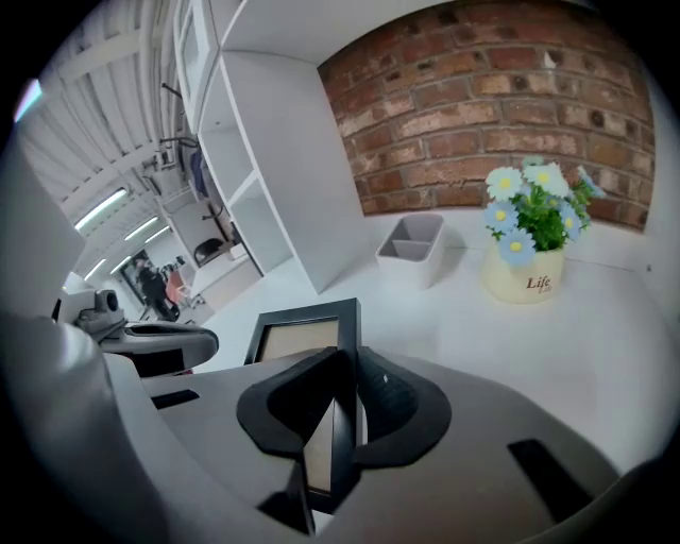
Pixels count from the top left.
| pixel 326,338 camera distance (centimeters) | 12 |
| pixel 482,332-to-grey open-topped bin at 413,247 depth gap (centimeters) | 12 |
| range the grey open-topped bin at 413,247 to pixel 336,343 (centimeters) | 22 |
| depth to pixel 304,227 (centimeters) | 28 |
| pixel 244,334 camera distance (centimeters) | 29 |
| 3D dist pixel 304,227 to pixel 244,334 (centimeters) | 25 |
